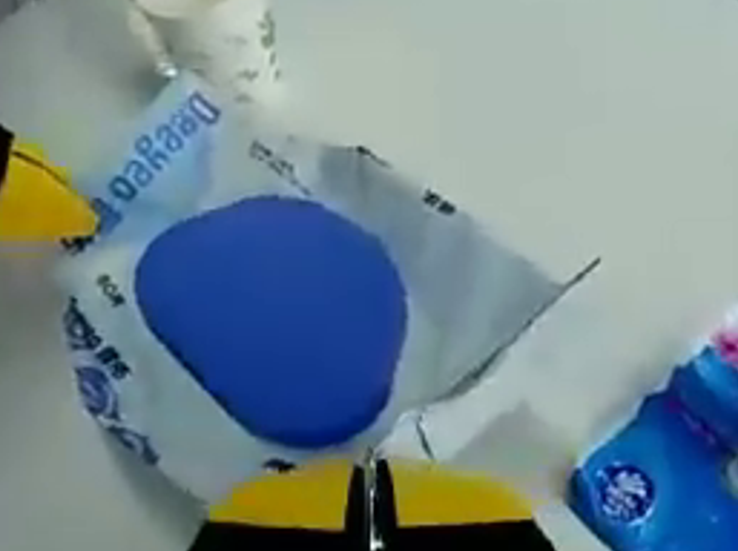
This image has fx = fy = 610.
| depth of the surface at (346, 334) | 187 mm |
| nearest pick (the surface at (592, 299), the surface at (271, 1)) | The surface at (592, 299) |
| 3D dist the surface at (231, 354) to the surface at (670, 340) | 162 mm |
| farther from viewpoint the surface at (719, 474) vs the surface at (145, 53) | The surface at (145, 53) |
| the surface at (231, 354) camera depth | 187 mm |
